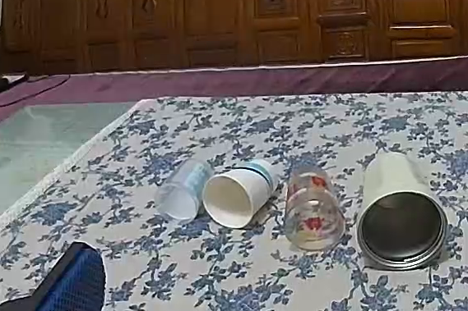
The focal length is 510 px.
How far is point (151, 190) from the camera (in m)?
0.709
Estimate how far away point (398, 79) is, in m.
1.384
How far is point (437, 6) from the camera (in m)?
1.546
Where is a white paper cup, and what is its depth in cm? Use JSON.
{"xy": [236, 194], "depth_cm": 59.0}
